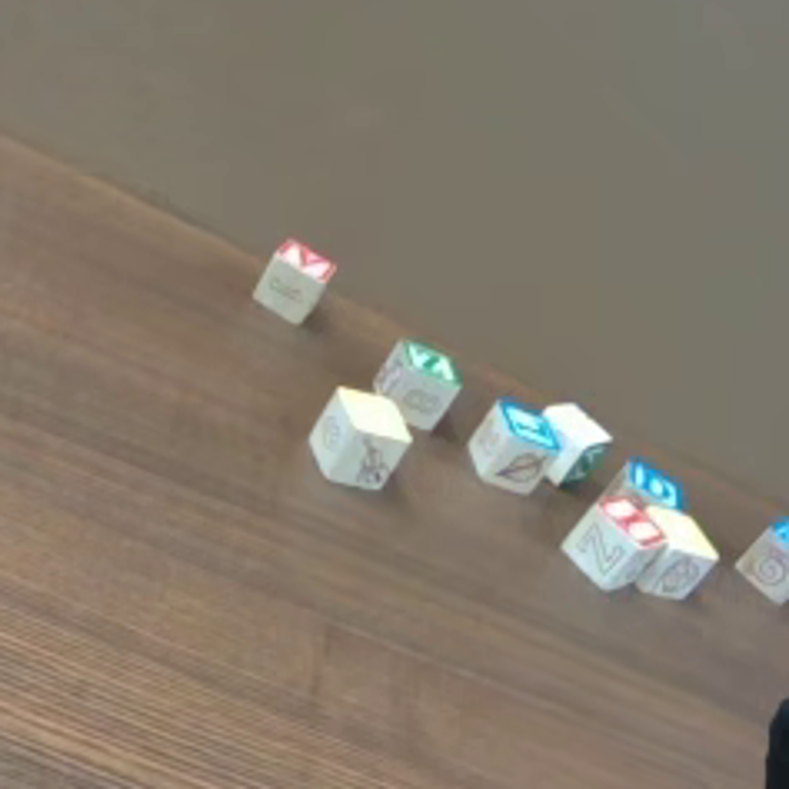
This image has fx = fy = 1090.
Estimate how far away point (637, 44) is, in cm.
56.6
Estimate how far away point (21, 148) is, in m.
0.595
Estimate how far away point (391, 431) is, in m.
0.464
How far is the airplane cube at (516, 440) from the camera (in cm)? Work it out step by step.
Real size: about 4.1 cm
Opposite edges: (489, 484), (533, 413)
Apparent size = sqrt((533 - 489)^2 + (484 - 413)^2) = 84 px
Distance from the camera = focal length * real size / apparent size = 1090 * 4.1 / 84 = 53.2 cm
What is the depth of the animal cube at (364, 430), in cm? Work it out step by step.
Real size: about 4.4 cm
Opposite edges: (333, 482), (385, 397)
Apparent size = sqrt((385 - 333)^2 + (482 - 397)^2) = 100 px
Distance from the camera = focal length * real size / apparent size = 1090 * 4.4 / 100 = 48.0 cm
